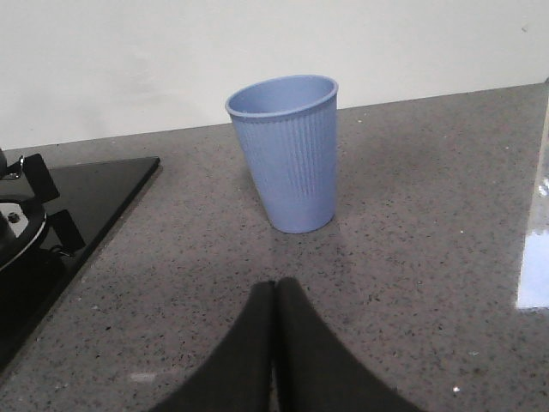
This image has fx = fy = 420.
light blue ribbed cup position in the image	(288, 154)
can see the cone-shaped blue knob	no
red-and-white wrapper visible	no
